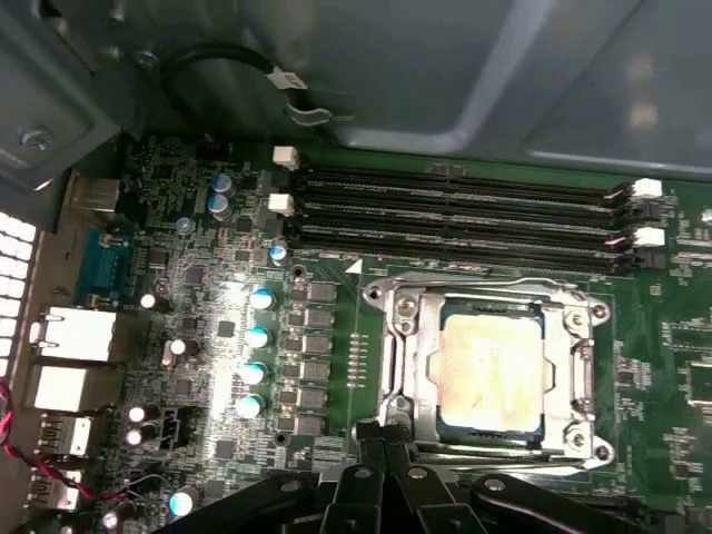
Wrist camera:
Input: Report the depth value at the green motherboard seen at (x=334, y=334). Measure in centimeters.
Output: ~17.9cm
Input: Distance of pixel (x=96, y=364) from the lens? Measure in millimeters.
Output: ~152mm
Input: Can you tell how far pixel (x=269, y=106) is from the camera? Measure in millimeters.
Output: ~170mm
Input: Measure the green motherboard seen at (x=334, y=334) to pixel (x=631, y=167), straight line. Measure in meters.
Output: ~0.148m
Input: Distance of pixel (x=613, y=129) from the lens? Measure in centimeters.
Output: ~16.5cm
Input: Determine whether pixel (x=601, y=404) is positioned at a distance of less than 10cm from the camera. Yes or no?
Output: no
